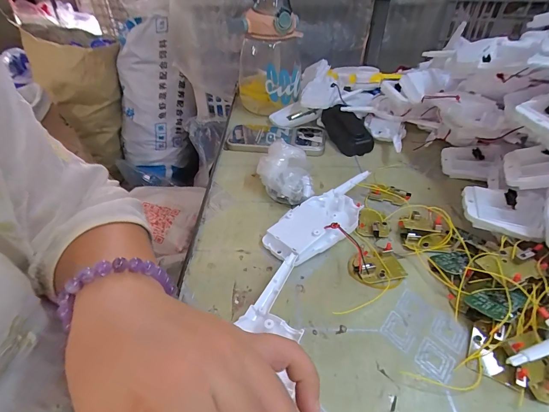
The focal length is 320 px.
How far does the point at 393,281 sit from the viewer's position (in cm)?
28.7

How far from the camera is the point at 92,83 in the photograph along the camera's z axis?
4.329ft

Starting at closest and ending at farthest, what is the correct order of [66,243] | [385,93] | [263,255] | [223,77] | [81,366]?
[81,366] → [66,243] → [263,255] → [385,93] → [223,77]

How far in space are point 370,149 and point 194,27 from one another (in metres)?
0.758

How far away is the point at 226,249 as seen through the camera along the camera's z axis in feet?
1.036

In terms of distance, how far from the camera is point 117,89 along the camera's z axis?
1389 millimetres

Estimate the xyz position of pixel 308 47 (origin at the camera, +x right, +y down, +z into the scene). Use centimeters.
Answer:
(10.0, -46.7, 93.8)

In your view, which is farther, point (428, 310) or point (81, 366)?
point (428, 310)

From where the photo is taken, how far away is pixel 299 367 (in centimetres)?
16.1

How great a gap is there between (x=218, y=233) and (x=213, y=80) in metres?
0.837

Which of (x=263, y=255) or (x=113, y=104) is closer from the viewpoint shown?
(x=263, y=255)

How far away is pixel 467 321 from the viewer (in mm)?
258

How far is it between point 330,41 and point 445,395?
0.934m

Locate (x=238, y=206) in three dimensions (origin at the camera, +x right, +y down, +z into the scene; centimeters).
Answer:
(-4.2, 0.1, 37.5)

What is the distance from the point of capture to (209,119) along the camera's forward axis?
3.830 ft

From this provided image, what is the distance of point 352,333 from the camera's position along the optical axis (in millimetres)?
252

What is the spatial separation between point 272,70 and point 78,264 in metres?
0.442

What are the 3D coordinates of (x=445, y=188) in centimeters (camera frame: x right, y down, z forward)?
(21.7, -2.2, 40.5)

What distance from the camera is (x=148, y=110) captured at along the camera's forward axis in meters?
1.352

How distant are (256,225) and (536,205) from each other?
0.283 metres

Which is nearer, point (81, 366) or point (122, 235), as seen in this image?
point (81, 366)

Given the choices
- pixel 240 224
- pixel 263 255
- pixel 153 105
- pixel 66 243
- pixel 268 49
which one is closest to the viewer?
pixel 66 243

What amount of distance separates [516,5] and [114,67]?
152.0 centimetres
